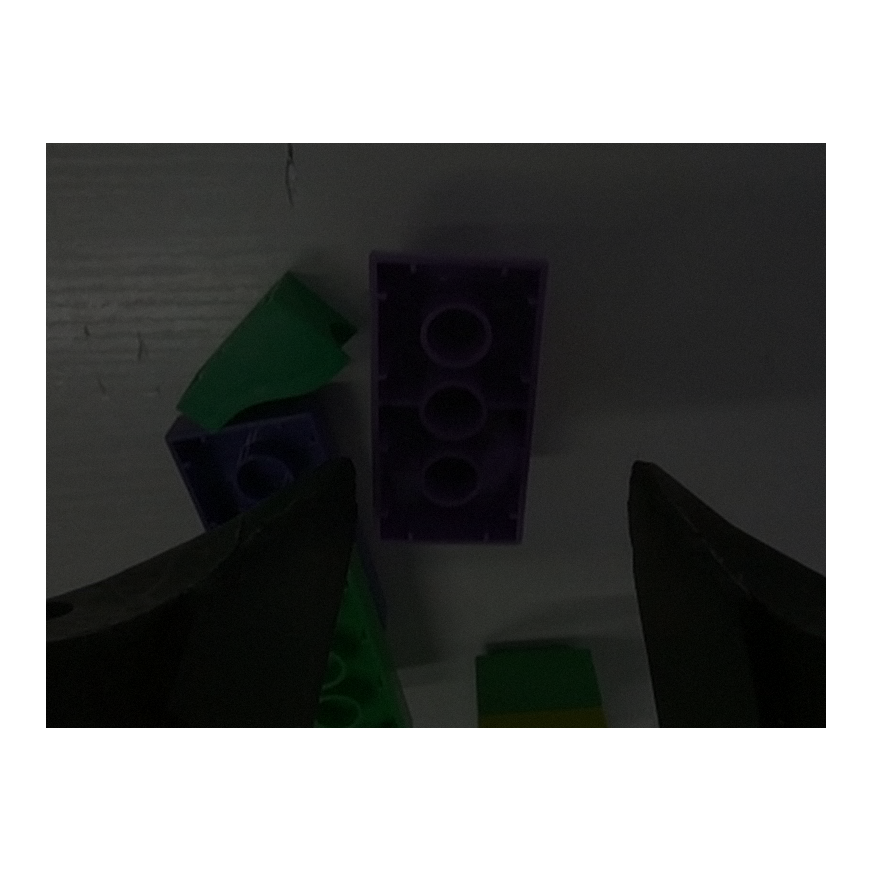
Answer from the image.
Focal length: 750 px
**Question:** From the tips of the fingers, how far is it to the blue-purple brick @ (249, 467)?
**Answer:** approximately 5.4 centimeters

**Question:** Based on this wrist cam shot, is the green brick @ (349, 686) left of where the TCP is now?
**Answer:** yes

